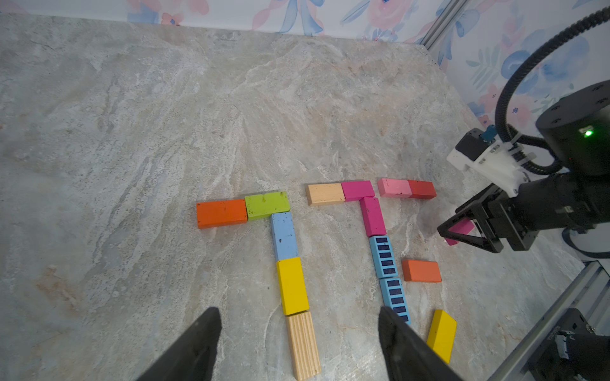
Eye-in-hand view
<question>Please identify which of the spot at (x=344, y=63) and the spot at (x=476, y=277) is nearest the camera.
A) the spot at (x=476, y=277)
B) the spot at (x=344, y=63)</question>
<answer>A) the spot at (x=476, y=277)</answer>
<question>Camera-to-spot at (x=504, y=179) range?
A) 0.274 m
B) 0.404 m</question>
<answer>A) 0.274 m</answer>
<question>camera to the spot at (x=284, y=28) distance pls
A) 0.347 m
B) 0.515 m
C) 0.234 m</question>
<answer>B) 0.515 m</answer>
<question>Please report the distance between the lens and the spot at (x=505, y=352).
A) 0.337 m
B) 0.509 m
C) 0.770 m</question>
<answer>A) 0.337 m</answer>
<question>Kindly provide the distance between the spot at (x=476, y=277) and the spot at (x=344, y=63).
A) 1.070 m
B) 0.505 m
C) 2.269 m</question>
<answer>B) 0.505 m</answer>
<question>In this image, is the spot at (x=303, y=218) over 0.4 m away from the camera?
A) No
B) Yes</question>
<answer>A) No</answer>
<question>How far do you reckon the spot at (x=303, y=218) is from the spot at (x=505, y=352)?
A) 0.211 m
B) 0.065 m
C) 0.378 m
D) 0.117 m</question>
<answer>C) 0.378 m</answer>
